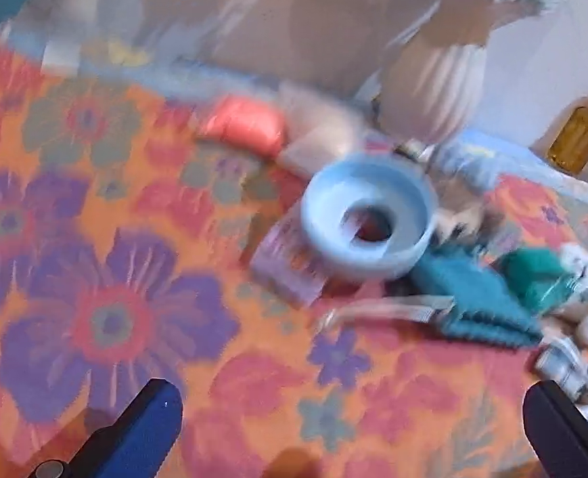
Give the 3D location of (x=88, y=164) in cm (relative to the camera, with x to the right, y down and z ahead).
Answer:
(-13.5, -5.0, 24.7)

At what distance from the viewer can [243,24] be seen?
397 mm

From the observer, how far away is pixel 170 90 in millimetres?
329

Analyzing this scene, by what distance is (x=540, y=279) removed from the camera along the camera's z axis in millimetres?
232

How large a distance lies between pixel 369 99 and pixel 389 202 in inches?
10.97

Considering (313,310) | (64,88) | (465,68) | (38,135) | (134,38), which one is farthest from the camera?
(134,38)

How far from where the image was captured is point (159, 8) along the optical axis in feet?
1.234

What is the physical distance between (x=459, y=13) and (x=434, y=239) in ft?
0.704

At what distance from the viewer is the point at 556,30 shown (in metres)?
0.383

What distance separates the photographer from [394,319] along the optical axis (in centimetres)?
22.0

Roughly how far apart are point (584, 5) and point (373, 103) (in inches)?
11.77

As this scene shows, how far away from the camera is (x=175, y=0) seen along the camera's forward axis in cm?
37.2

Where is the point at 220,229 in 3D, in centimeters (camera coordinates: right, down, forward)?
(-4.2, -0.5, 23.7)

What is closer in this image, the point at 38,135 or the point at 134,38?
the point at 38,135

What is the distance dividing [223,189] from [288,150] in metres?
0.047

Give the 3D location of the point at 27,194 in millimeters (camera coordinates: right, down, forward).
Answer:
(-164, -29, 217)

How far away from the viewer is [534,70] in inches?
16.73

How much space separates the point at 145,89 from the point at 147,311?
208 mm

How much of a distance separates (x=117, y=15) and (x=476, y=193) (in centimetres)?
39.7

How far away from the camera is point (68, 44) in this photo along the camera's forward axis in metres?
0.300

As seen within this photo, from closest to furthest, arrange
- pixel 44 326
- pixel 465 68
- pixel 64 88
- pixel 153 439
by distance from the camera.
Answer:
pixel 153 439 < pixel 44 326 < pixel 64 88 < pixel 465 68

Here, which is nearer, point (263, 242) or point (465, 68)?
point (263, 242)

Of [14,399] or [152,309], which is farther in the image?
[152,309]
